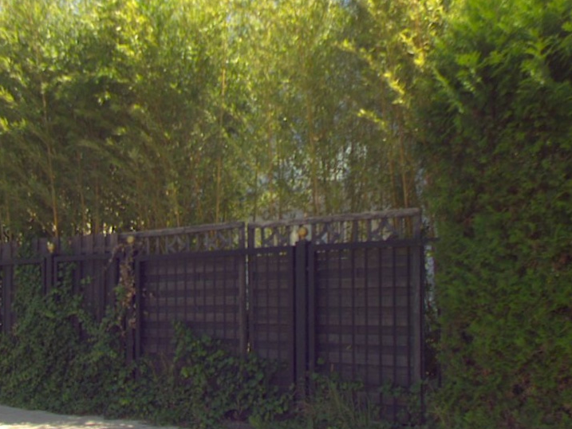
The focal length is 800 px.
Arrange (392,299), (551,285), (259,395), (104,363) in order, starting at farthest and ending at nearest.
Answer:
(104,363), (259,395), (392,299), (551,285)

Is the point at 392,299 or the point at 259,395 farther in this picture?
the point at 259,395

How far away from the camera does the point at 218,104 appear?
8.58 m

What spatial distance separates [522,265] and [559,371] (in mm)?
772

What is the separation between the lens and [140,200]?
346 inches

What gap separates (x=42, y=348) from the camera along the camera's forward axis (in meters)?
9.07

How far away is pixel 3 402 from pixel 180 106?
13.1ft

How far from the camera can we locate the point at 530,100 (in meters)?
6.09

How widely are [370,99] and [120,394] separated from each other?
12.9 ft

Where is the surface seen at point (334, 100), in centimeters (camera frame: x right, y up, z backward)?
(41, 101, -764)

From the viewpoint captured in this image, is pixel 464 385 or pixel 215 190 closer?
pixel 464 385

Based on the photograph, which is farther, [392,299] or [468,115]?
[392,299]

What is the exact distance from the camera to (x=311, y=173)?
8557mm

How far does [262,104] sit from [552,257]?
3.68 meters

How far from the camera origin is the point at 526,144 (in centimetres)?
616

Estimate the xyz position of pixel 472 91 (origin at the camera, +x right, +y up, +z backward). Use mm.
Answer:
(1327, 865, -6259)

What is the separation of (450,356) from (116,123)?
4.65 metres

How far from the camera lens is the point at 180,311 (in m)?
8.28

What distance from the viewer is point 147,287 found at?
8.49m

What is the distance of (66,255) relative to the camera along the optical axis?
30.2 feet

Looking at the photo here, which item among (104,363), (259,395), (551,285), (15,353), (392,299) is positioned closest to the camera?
(551,285)

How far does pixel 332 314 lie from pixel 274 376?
0.87 metres

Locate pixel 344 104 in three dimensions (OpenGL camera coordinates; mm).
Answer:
(573, 1131, -8782)
